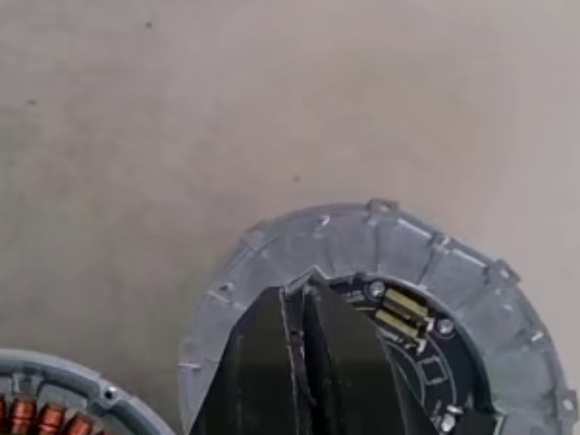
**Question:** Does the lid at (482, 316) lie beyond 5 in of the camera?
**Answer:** yes

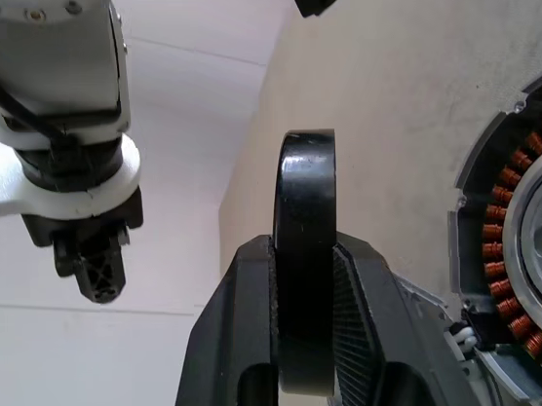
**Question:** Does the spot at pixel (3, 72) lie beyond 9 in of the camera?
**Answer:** no

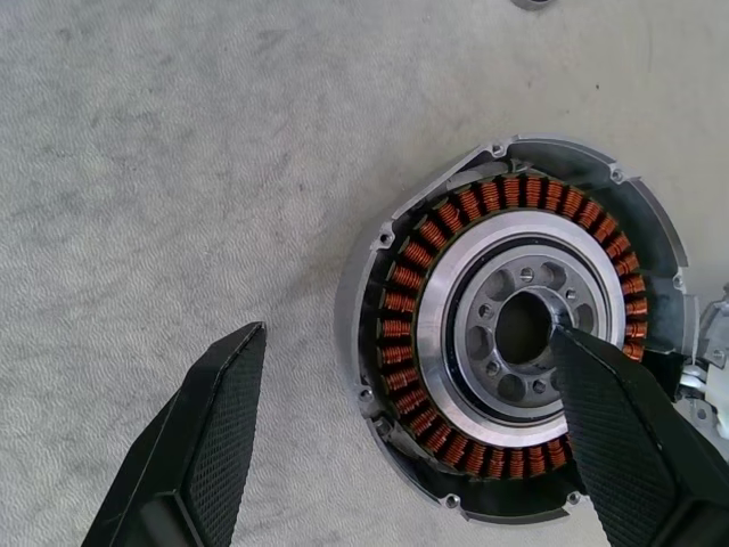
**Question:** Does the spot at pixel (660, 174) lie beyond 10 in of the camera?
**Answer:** no

